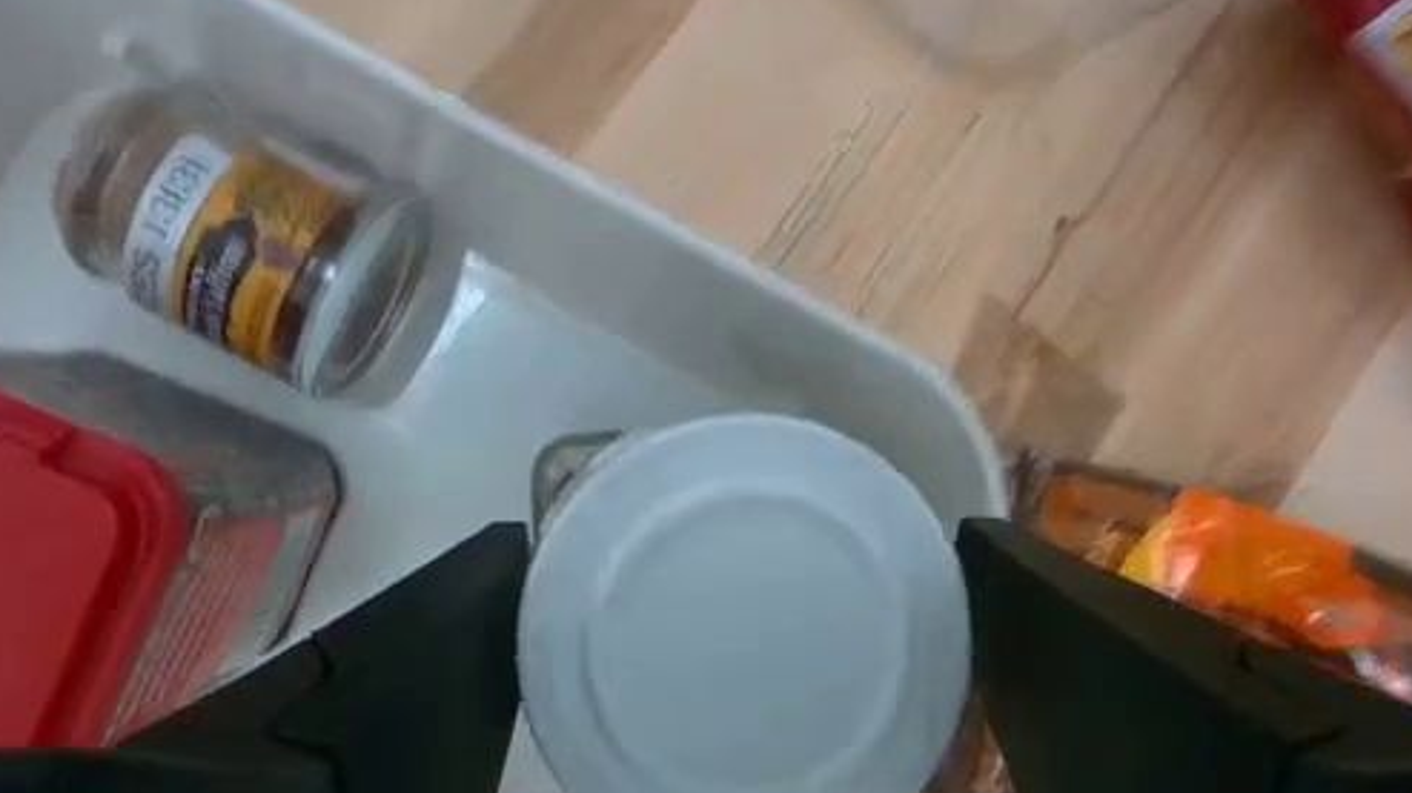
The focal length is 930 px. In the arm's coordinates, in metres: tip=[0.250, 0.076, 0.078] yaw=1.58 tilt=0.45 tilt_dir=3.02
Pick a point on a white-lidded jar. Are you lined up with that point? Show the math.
White-lidded jar: at (740, 622)
Where the gripper would land: (759, 563)
Gap right in the image: about -0.005 m
Gap up in the image: about -0.005 m
Image right, in the arm's axes = (cos(yaw), sin(yaw)) = (cos(1.58), sin(1.58)) = (-0.009, 1.000)
Image up, in the arm's axes = (-sin(yaw), cos(yaw)) = (-1.000, -0.009)
Move = gap right * image right + gap up * image up = -0.005 * (-0.009, 1.000) + (-0.005) * (-1.000, -0.009) = (0.005, -0.005) m
New position = tip + move = (0.250, 0.076) + (0.005, -0.005) = (0.255, 0.071) m
Distance to move = sqrt(0.005^2 + (-0.005)^2) = 0.007 m
Lined up (within 0.02 m)? 0.007 < 0.02, so yes
